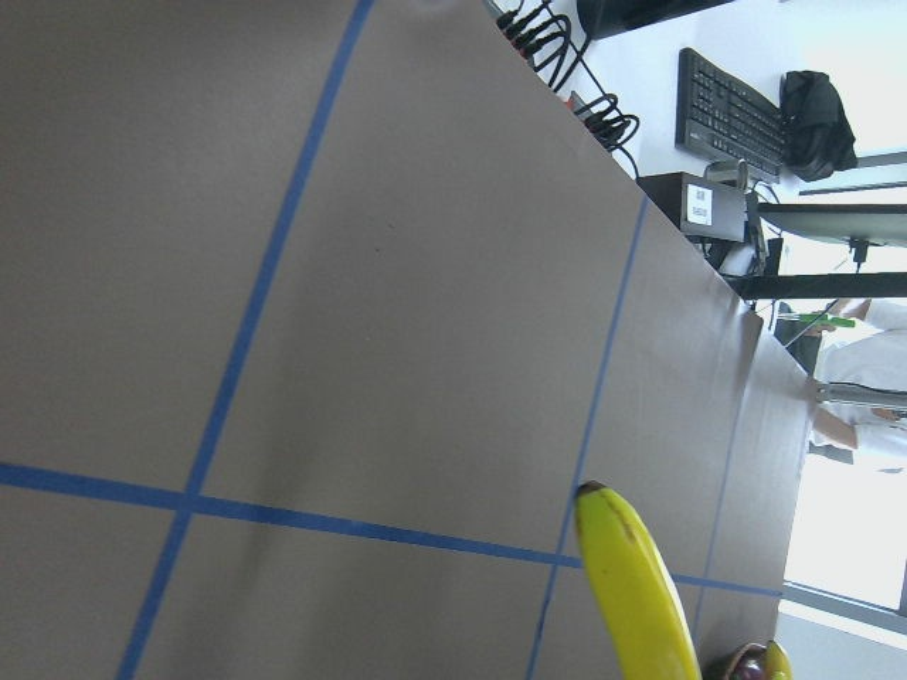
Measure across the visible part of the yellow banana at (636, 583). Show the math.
Physical span ~ 3.6 cm
Endpoints: (595, 598), (667, 572)
Apparent span = sqrt((667 - 595)**2 + (598 - 572)**2) = 77 px
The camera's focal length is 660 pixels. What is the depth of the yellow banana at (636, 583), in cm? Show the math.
Depth = focal length * physical span / apparent span = 660 * 3.6 / 77 = 30.9 cm
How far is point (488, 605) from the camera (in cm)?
56.7
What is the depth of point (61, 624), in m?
0.320
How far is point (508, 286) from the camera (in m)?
0.557
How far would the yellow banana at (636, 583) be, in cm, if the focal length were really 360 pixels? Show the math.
Depth = focal length * physical span / apparent span = 360 * 3.6 / 77 = 16.8 cm
